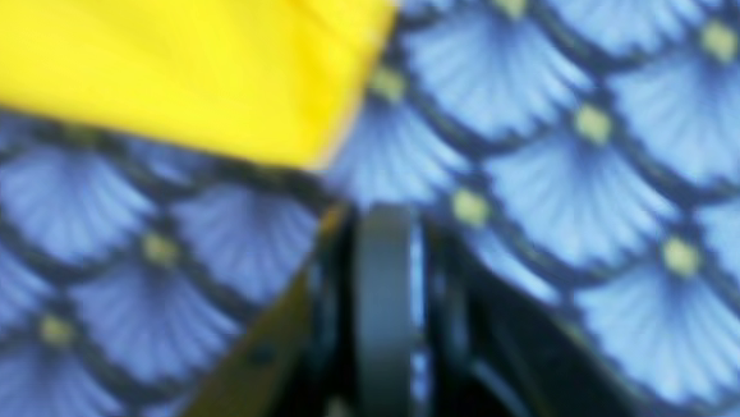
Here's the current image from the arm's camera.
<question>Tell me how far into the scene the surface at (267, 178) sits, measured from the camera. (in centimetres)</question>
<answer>13.5 cm.</answer>
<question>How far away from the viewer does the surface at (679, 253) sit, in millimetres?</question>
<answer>124 mm.</answer>
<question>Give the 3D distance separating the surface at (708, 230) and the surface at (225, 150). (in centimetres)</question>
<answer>9.0 cm.</answer>
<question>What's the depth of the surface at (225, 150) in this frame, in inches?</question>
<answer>5.4 in.</answer>
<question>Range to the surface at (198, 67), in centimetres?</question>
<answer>13.8 cm.</answer>
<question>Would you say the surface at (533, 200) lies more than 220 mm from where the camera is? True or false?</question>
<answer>False.</answer>
